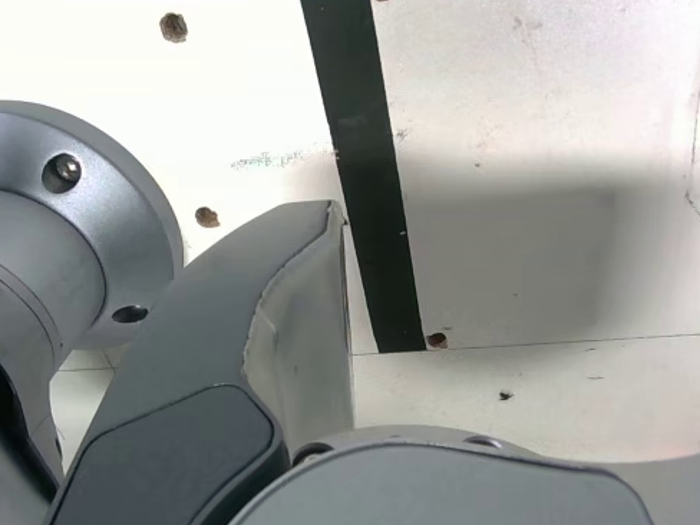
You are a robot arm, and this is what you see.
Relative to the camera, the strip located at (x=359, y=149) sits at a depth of 18.6 cm.
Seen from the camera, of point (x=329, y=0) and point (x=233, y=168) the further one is point (x=233, y=168).
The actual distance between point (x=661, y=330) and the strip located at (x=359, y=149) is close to 13.6 cm.
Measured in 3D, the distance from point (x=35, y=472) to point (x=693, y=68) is 22.7 cm.
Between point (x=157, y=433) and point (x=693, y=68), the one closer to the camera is point (x=157, y=433).
